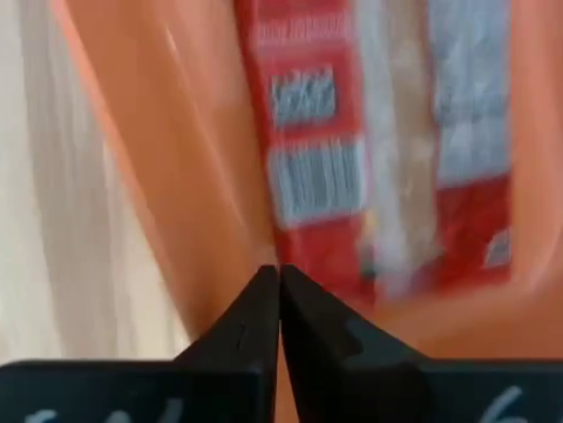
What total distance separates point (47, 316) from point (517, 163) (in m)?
0.224

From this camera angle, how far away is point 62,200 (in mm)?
151

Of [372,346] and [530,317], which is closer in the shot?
[372,346]

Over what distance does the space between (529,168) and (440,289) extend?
0.071m

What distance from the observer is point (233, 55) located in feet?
0.472

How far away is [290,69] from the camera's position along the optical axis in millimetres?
144

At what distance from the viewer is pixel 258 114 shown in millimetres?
146

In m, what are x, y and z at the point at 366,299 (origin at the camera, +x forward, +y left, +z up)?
(0.172, -0.037, -0.039)

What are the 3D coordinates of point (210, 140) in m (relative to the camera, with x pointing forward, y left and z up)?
(0.148, 0.028, 0.028)

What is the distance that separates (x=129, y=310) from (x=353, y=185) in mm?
112

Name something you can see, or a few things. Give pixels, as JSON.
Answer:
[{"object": "orange wall", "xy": [155, 176]}]

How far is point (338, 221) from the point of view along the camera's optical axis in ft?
0.525

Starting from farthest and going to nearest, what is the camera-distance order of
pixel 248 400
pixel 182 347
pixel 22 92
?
pixel 182 347 → pixel 22 92 → pixel 248 400

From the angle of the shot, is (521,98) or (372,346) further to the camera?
(521,98)

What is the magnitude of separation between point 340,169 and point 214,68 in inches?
2.50

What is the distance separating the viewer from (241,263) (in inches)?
6.01

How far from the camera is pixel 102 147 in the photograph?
0.495 ft

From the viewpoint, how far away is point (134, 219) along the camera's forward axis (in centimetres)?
15.8
